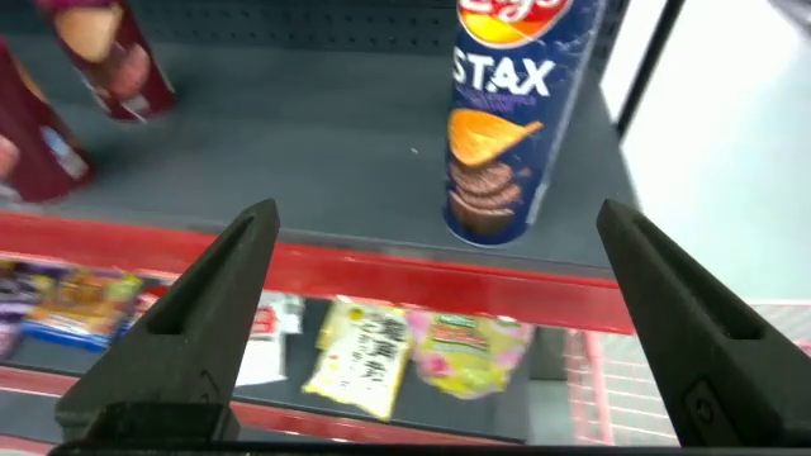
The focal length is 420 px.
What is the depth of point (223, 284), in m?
0.090
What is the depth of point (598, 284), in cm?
28.5
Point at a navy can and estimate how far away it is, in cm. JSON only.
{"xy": [525, 38], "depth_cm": 18.9}
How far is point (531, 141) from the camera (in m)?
0.228
